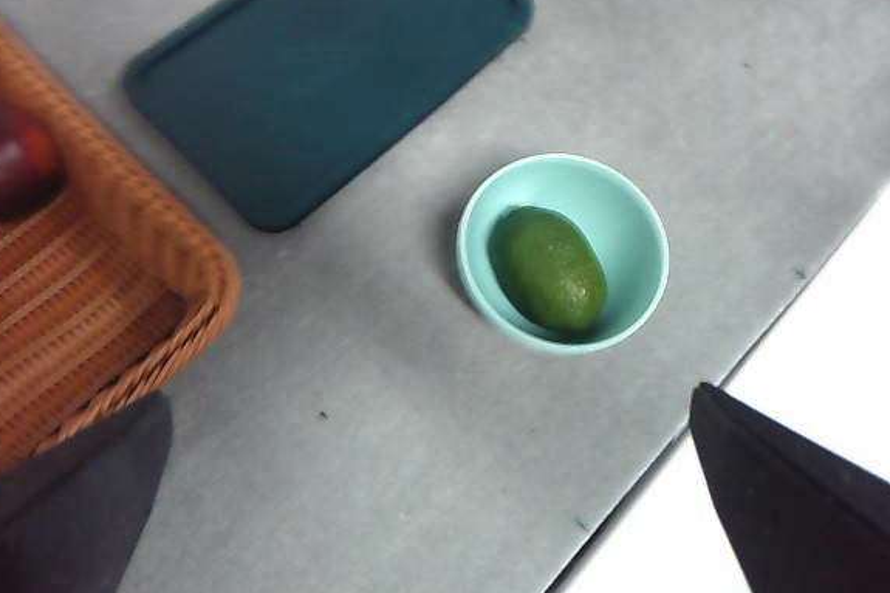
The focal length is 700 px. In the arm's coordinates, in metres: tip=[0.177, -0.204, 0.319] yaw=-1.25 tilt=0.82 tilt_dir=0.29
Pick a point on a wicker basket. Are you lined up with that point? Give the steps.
Wicker basket: pixel (107, 290)
Going straight down, the gripper lands at: (418, 534)
Error right in the picture ≈ -0.187 m
Error up in the picture ≈ 0.133 m
Picture right, in the arm's axes = (cos(yaw), sin(yaw)) = (cos(-1.25), sin(-1.25)) = (0.315, -0.949)
Picture up, in the arm's axes = (-sin(yaw), cos(yaw)) = (0.949, 0.315)
Move = error right × picture right + error up × picture up = -0.187 × (0.315, -0.949) + 0.133 × (0.949, 0.315) = (0.067, 0.219) m
Goal = tip + move = (0.177, -0.204) + (0.067, 0.219) = (0.244, 0.015) m
Length of the move = √(0.067² + 0.219²) = 0.229 m
Lined up (within 0.02 m)? 0.229 ≥ 0.02, so no
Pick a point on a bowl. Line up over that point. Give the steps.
Bowl: pixel (596, 197)
Going straight down, the gripper lands at: (418, 534)
Error right in the picture ≈ 0.110 m
Error up in the picture ≈ 0.190 m
Picture right, in the arm's axes = (cos(yaw), sin(yaw)) = (cos(-1.25), sin(-1.25)) = (0.315, -0.949)
Picture up, in the arm's axes = (-sin(yaw), cos(yaw)) = (0.949, 0.315)
Move = error right × picture right + error up × picture up = 0.110 × (0.315, -0.949) + 0.190 × (0.949, 0.315) = (0.215, -0.045) m
Goal = tip + move = (0.177, -0.204) + (0.215, -0.045) = (0.392, -0.249) m
Length of the move = √(0.215² + (-0.045)²) = 0.220 m
Lined up to begin with (within 0.02 m)? 0.220 ≥ 0.02, so no
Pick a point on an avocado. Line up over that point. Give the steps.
Avocado: pixel (544, 263)
Going straight down, the gripper lands at: (418, 534)
Error right in the picture ≈ 0.070 m
Error up in the picture ≈ 0.139 m
Picture right, in the arm's axes = (cos(yaw), sin(yaw)) = (cos(-1.25), sin(-1.25)) = (0.315, -0.949)
Picture up, in the arm's axes = (-sin(yaw), cos(yaw)) = (0.949, 0.315)
Move = error right × picture right + error up × picture up = 0.070 × (0.315, -0.949) + 0.139 × (0.949, 0.315) = (0.154, -0.023) m
Goal = tip + move = (0.177, -0.204) + (0.154, -0.023) = (0.331, -0.227) m
Length of the move = √(0.154² + (-0.023)²) = 0.156 m
Lined up to begin with (within 0.02 m)? 0.156 ≥ 0.02, so no
